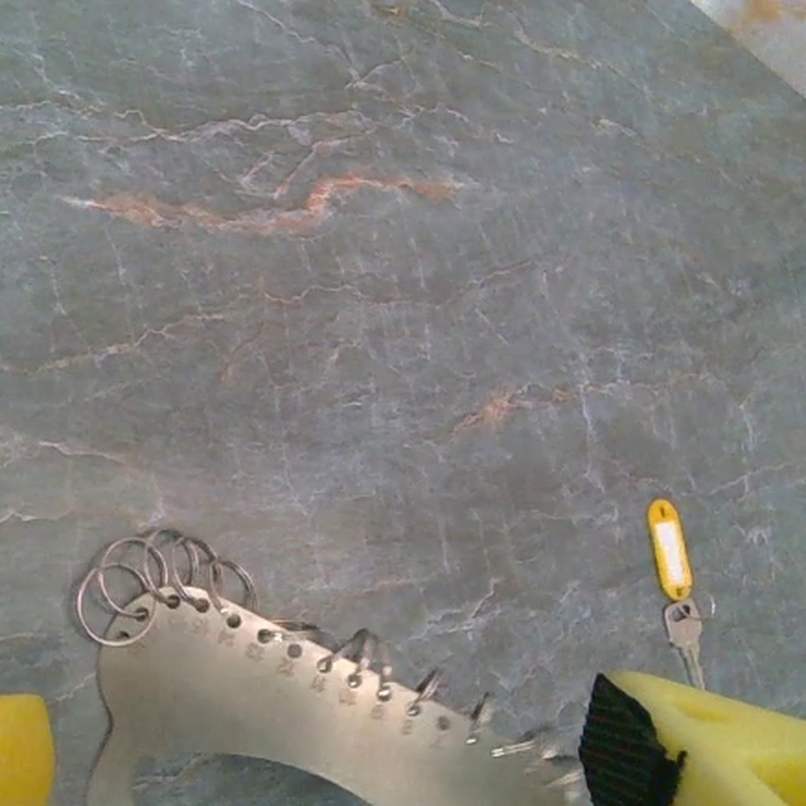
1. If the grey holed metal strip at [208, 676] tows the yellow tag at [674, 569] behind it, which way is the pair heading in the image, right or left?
Left
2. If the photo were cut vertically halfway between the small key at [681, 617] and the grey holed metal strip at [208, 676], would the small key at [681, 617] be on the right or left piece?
Right
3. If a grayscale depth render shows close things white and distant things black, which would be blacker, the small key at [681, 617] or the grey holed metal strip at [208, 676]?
The small key
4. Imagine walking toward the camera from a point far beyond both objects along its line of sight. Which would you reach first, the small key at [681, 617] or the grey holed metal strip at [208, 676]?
The small key
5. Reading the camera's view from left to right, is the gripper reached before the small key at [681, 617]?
Yes
